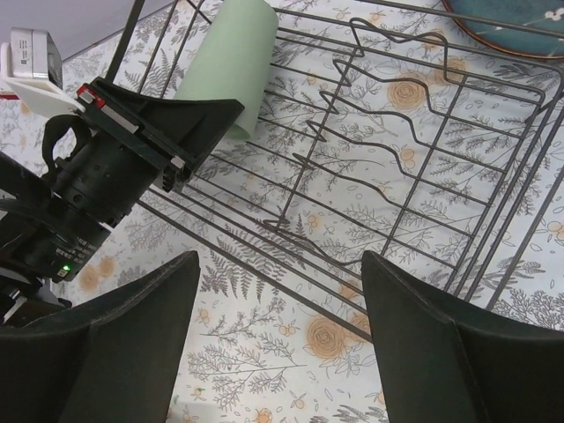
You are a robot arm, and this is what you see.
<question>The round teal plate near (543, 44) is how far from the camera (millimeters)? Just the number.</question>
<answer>281</answer>
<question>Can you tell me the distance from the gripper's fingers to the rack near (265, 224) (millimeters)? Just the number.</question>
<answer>250</answer>
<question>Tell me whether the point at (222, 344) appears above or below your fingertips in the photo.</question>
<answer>below</answer>
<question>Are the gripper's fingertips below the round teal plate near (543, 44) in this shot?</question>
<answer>yes</answer>
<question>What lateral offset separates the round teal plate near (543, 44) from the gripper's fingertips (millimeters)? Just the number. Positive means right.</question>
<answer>+215</answer>
